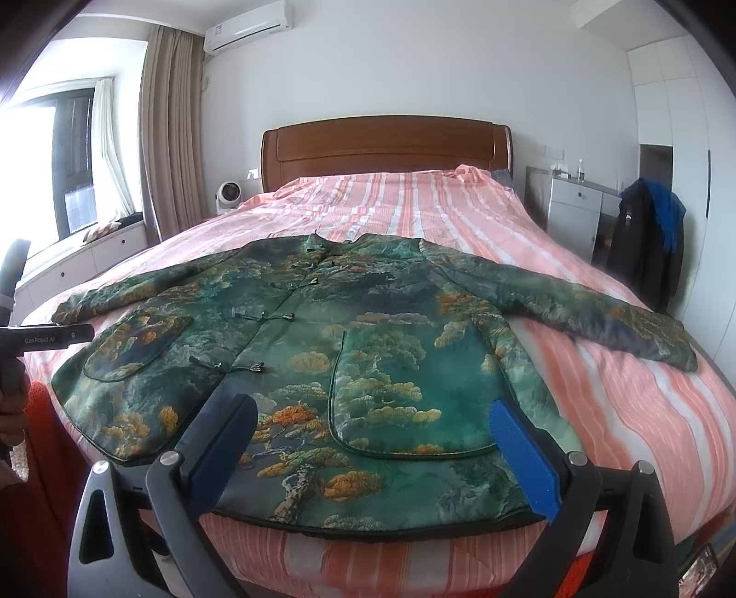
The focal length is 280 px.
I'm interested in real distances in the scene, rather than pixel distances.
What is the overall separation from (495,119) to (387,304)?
2037 millimetres

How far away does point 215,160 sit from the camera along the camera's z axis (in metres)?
2.026

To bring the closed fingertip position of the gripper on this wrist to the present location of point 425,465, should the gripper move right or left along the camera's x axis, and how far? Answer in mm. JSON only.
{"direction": "right", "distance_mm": 31}

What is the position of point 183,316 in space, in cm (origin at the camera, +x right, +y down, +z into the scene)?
(-24.3, 0.1, 30.4)

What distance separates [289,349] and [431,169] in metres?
1.806

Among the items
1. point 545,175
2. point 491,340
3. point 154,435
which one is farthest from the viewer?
point 545,175

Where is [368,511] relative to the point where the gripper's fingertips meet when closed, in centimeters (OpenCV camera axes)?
(-0.4, 6.8, -0.4)

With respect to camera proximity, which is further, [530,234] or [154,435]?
[530,234]

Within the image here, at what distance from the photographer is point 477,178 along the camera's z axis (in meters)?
1.552

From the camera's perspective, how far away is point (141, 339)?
0.839ft

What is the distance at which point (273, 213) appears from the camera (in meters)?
1.171

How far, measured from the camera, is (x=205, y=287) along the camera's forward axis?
0.400 m

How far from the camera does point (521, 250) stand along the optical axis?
1.952ft

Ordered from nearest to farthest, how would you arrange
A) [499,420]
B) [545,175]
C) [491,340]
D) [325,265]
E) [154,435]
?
[499,420], [154,435], [491,340], [325,265], [545,175]

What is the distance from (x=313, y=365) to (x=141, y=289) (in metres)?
0.418

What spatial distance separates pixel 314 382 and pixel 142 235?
8.294 feet

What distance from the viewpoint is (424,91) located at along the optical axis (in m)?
1.533

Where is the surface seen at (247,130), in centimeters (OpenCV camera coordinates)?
(-107.5, -159.3, 186.6)

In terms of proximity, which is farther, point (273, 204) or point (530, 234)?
point (273, 204)

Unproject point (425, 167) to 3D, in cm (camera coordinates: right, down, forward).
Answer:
(35.4, -99.7, 168.5)

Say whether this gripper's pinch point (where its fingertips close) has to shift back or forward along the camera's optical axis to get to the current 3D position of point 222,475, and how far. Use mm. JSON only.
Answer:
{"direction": "back", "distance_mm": 59}

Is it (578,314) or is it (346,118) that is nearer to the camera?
(578,314)

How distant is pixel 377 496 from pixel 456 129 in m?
2.052

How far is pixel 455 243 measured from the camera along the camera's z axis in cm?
66.8

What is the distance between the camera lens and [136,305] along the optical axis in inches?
14.89

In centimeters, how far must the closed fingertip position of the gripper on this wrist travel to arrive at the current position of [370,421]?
6.2

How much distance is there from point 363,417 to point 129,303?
1.643 ft
